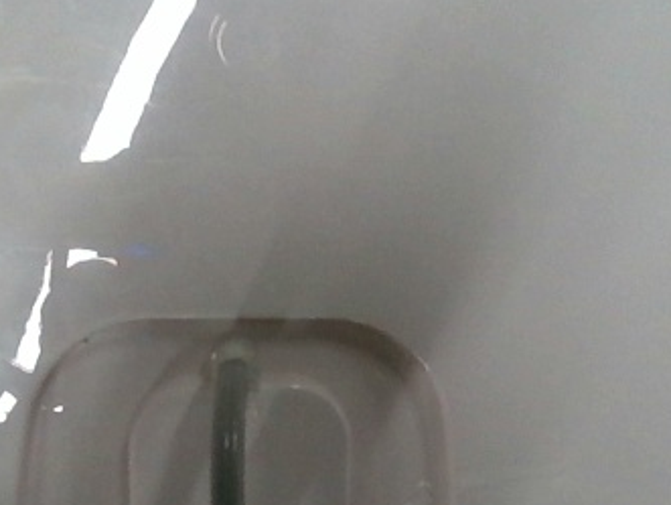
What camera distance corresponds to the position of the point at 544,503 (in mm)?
192

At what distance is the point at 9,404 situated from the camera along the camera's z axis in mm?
167

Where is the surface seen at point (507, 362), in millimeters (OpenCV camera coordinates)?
(41, 27, 191)

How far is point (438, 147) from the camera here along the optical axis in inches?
7.15

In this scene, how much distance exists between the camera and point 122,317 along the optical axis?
172 millimetres

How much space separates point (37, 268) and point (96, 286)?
0.013 meters

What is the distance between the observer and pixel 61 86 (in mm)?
165

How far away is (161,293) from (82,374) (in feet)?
0.083

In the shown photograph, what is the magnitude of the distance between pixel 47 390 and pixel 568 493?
0.128m

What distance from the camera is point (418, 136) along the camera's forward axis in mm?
180

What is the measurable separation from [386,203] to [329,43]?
0.120ft

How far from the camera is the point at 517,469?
191 mm

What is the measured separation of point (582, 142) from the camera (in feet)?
0.612

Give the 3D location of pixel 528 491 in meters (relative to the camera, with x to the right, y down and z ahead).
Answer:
(0.047, 0.059, 0.192)

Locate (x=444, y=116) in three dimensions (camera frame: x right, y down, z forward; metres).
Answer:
(0.024, -0.029, 0.181)

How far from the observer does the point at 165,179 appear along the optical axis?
170mm

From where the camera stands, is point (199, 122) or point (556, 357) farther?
point (556, 357)

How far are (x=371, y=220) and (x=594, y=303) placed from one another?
0.190 feet

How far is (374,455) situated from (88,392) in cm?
6.9
